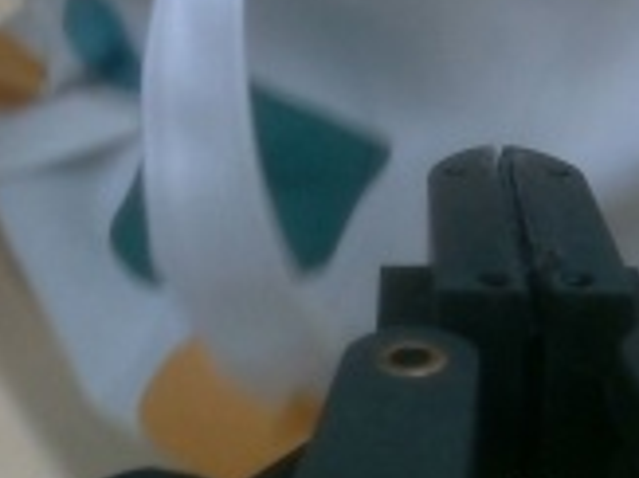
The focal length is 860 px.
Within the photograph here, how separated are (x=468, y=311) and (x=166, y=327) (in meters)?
0.21

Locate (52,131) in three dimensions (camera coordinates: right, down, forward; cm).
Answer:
(-9.3, -3.9, 31.2)

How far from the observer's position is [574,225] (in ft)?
0.28

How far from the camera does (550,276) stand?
76mm

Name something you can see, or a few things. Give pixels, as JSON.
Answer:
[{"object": "strap", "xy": [194, 80]}]

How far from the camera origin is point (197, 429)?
24.5cm

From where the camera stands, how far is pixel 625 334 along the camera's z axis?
0.239 ft

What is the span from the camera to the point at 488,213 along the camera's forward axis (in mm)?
88

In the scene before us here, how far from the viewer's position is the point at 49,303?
29.6 cm

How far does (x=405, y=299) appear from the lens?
0.09 meters

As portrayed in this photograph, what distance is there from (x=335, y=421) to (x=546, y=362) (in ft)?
0.07

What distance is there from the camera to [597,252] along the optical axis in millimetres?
79

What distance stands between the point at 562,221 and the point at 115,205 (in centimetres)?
23.6

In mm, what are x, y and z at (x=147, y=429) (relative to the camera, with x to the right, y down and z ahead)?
(-48, 53, 255)
